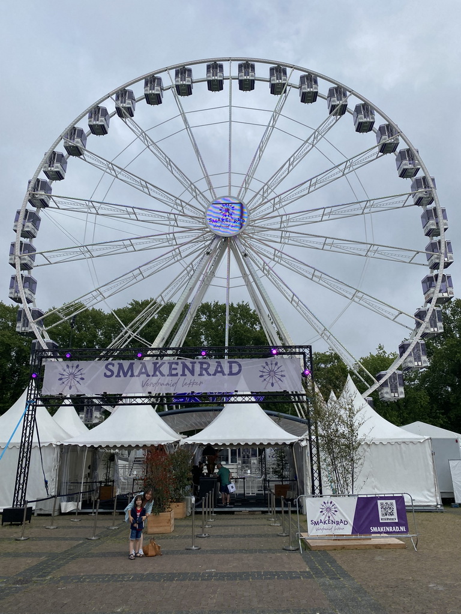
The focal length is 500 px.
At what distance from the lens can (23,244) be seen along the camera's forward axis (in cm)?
1967

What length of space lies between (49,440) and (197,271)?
8.33 m

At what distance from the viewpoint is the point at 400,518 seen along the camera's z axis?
998cm

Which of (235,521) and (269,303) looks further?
(269,303)

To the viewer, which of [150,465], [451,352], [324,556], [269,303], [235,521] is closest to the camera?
[324,556]

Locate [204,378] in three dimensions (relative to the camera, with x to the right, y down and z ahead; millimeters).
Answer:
(-802, 2254, 15727)

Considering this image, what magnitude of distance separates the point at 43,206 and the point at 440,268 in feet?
52.7

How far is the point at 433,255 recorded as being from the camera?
20016mm

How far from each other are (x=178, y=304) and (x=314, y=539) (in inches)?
440

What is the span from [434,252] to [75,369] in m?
14.1

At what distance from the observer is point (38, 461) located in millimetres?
17719

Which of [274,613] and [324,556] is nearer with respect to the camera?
[274,613]

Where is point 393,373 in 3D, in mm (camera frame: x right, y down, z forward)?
(6263, 2572, 19234)

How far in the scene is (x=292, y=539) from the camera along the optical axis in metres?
11.1

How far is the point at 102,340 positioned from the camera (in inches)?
1629

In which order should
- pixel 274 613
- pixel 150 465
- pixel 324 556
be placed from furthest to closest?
1. pixel 150 465
2. pixel 324 556
3. pixel 274 613

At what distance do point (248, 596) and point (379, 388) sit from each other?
13.8 m

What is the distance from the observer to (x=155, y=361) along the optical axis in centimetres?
1587

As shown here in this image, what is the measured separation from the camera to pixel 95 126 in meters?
20.7

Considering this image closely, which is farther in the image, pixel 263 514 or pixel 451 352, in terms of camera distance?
pixel 451 352

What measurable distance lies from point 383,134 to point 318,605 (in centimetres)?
1847

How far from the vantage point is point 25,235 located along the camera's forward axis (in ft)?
66.2

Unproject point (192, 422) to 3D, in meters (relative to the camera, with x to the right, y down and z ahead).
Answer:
(-1.86, 5.73, 24.81)
